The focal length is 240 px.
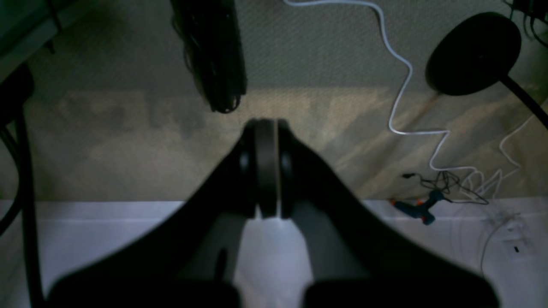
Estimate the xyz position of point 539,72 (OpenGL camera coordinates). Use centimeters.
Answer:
(65.1, 20.0, -56.3)

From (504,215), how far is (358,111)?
0.954 meters

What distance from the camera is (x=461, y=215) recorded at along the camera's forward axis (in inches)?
39.31

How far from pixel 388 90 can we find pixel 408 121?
137 millimetres

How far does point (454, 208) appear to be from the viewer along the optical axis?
3.314ft

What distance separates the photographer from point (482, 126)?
683mm

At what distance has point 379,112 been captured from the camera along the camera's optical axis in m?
0.622

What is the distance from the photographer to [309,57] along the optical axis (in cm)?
50.6

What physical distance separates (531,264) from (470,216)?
0.890 ft

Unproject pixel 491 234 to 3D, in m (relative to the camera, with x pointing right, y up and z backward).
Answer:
(0.906, -0.336, -0.968)

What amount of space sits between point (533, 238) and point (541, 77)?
2.615 ft

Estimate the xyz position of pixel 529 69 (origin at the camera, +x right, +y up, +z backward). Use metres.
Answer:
(0.616, 0.205, -0.555)

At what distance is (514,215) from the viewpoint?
101.0 cm

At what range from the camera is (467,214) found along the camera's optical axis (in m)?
1.003

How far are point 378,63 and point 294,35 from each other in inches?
8.13

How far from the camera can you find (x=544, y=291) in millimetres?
865

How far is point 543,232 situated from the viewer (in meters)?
0.979

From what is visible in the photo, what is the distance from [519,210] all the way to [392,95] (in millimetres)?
982
